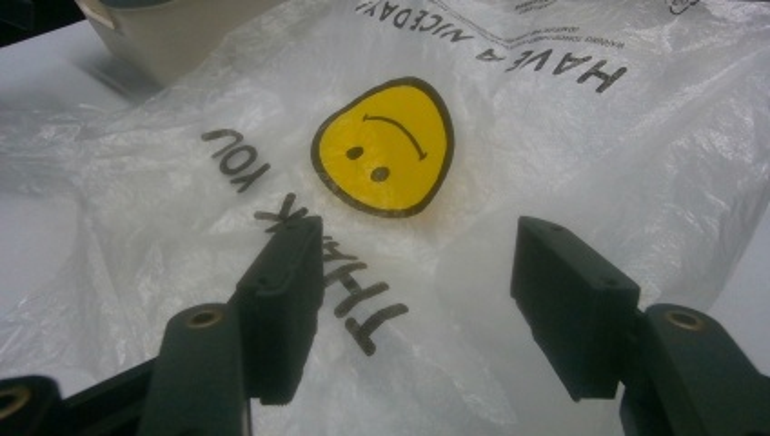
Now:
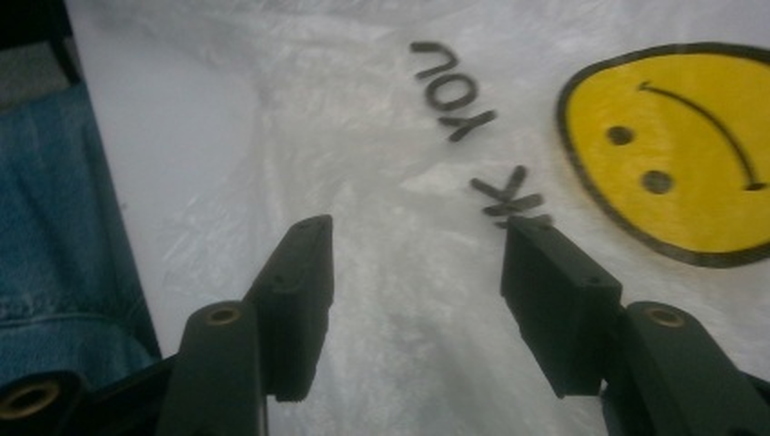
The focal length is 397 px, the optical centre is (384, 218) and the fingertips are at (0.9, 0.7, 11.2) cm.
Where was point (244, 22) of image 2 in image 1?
[51, 153]
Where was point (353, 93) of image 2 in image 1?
[159, 182]
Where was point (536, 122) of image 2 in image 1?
[298, 162]
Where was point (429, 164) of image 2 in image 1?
[223, 212]
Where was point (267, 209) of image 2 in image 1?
[94, 283]
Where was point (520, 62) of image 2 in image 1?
[285, 126]
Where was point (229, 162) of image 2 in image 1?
[56, 261]
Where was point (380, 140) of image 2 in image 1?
[184, 208]
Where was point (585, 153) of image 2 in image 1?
[334, 171]
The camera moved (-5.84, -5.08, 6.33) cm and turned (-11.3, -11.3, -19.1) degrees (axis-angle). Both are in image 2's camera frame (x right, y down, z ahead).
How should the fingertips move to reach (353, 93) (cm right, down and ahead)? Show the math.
Same point in image 1: (159, 182)
Lens distortion: small
Corrected for the turn = (159, 182) rotated by (11.3, 11.3, 19.1) degrees = (279, 50)
Disparity in x = 279 - 353 = -74 px
Pixels from centre = 279 - 384 = -105 px
Depth = (focal length * move right - pixels from centre * move ahead) / disparity = (397 * (-5.84) - (-105) * 6.33) / (-74) = (-2318.48 - (-664.65)) / (-74) = -1653.83 / (-74) = 22.3 cm
Right of the camera = (x - centre x) * depth / focal length = (353 - 384) * 22.3 / 397 = -1.7 cm
Down from the camera = (y - centre y) * depth / focal length = (93 - 218) * 22.3 / 397 = -7.0 cm
From the fingertips = (right, down, depth) - fingertips = (-1.7, -7.0, 22.3) - (0.9, 0.7, 11.2) = (-2.6, -7.7, 11.1) cm
Between the fingers? no
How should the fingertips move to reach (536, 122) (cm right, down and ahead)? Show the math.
Same point in image 1: (298, 162)
Lens distortion: small
Corrected for the turn = (298, 162) rotated by (11.3, 11.3, 19.1) degrees = (411, 68)
Disparity in x = 411 - 536 = -125 px
Pixels from centre = 411 - 384 = 27 px
Depth = (focal length * move right - pixels from centre * move ahead) / disparity = (397 * (-5.84) - 27 * 6.33) / (-125) = (-2318.48 - 170.91) / (-125) = -2489.39 / (-125) = 19.9 cm
Right of the camera = (x - centre x) * depth / focal length = (536 - 384) * 19.9 / 397 = 7.6 cm
Down from the camera = (y - centre y) * depth / focal length = (122 - 218) * 19.9 / 397 = -4.8 cm
From the fingertips = (right, down, depth) - fingertips = (7.6, -4.8, 19.9) - (0.9, 0.7, 11.2) = (6.7, -5.5, 8.7) cm
Between the fingers? no
